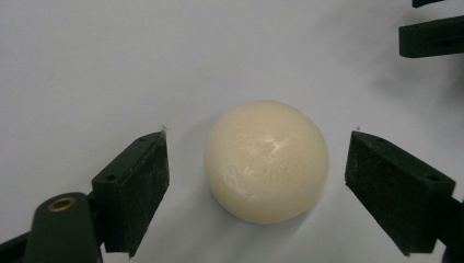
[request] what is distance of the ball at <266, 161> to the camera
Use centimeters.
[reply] 11.5
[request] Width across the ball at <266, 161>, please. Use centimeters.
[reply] 6.6
